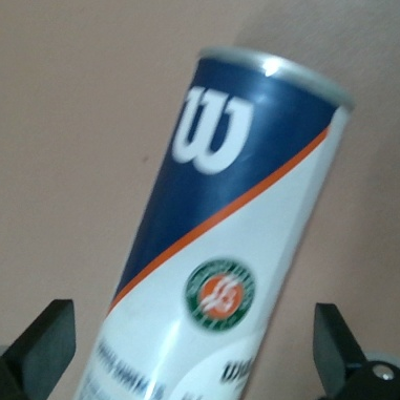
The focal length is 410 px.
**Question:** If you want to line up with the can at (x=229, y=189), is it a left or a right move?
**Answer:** right

